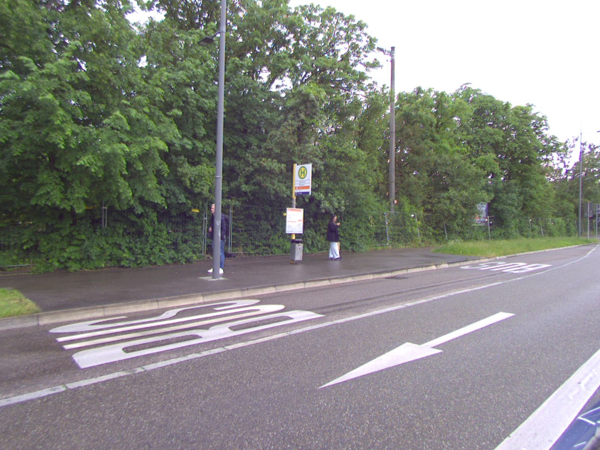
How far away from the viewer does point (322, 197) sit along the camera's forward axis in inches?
679

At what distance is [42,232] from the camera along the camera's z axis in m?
10.8

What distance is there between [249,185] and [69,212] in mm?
6222

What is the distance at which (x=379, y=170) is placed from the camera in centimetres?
2305

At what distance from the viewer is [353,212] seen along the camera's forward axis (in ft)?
66.5

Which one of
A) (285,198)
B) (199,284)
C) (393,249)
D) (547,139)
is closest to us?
(199,284)

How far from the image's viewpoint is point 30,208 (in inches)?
411

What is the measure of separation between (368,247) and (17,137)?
15277 millimetres

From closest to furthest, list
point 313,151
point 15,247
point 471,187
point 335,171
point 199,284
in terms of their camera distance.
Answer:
point 199,284
point 15,247
point 313,151
point 335,171
point 471,187

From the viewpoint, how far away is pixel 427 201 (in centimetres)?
2806

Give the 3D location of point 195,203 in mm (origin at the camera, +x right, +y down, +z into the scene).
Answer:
(-3647, -707, 13479)

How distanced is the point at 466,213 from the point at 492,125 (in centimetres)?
1769

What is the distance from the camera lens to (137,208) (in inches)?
435

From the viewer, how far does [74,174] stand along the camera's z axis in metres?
9.55

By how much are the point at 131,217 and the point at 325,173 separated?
1093 cm

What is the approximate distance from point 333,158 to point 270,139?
3.10 metres

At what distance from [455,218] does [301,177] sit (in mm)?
17529

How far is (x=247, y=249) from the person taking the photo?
15.8 m

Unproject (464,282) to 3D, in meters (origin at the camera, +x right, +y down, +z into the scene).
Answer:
(4.47, 1.51, 11.16)

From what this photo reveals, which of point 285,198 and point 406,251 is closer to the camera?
point 285,198

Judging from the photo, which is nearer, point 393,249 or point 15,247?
point 15,247

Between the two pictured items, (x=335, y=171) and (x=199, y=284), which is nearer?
(x=199, y=284)

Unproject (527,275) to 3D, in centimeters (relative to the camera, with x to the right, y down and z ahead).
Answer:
(702, 152, 1277)
